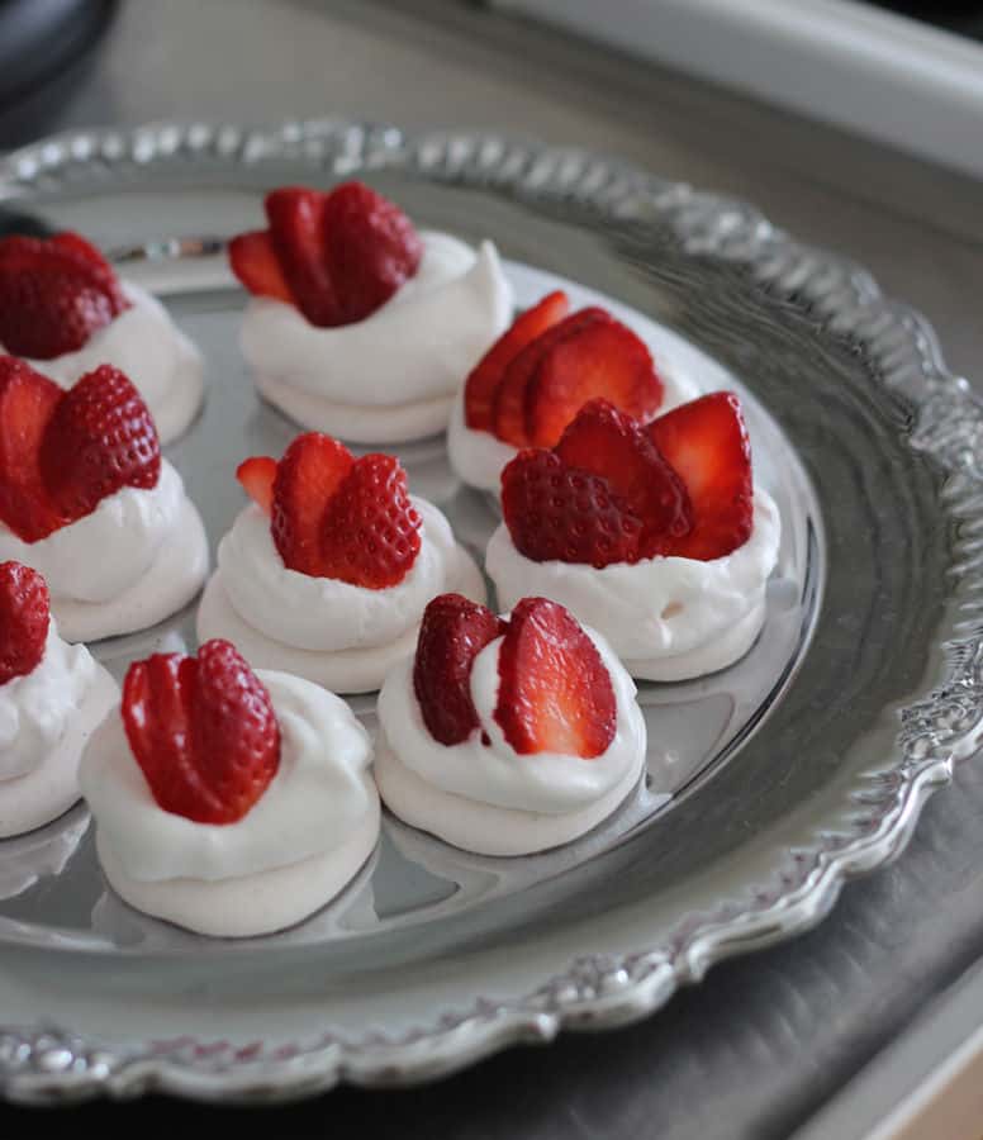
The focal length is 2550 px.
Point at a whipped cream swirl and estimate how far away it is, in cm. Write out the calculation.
Position in the image: (269, 826)
Endpoints: (99, 831), (367, 765)
Size in pixels = √((367 − 99)² + (831 − 765)²) = 276 px
Actual size ≈ 5.5 cm
Distance from the camera = focal length × actual size ÷ size in pixels = 2550 × 5.5 ÷ 276 = 50.8 cm
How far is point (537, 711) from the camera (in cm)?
51.6
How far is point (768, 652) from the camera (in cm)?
57.7
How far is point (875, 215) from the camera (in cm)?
75.1
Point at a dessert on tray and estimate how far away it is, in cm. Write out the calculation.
Position in the image: (229, 793)
Endpoints: (105, 720), (356, 869)
Size in pixels = √((356 − 105)² + (869 − 720)²) = 292 px
Actual size ≈ 5.8 cm
Distance from the camera = focal length × actual size ÷ size in pixels = 2550 × 5.8 ÷ 292 = 50.7 cm
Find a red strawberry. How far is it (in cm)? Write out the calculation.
Position in the image: (202, 732)
Endpoints: (169, 654), (237, 818)
Size in pixels = √((237 − 169)² + (818 − 654)²) = 178 px
Actual size ≈ 3.5 cm
Distance from the camera = focal length × actual size ÷ size in pixels = 2550 × 3.5 ÷ 178 = 50.1 cm
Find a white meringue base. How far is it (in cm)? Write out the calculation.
Position in the image: (322, 663)
Endpoints: (200, 640), (487, 599)
Size in pixels = √((487 − 200)² + (640 − 599)²) = 290 px
Actual size ≈ 6.5 cm
Distance from the camera = focal length × actual size ÷ size in pixels = 2550 × 6.5 ÷ 290 = 57.2 cm
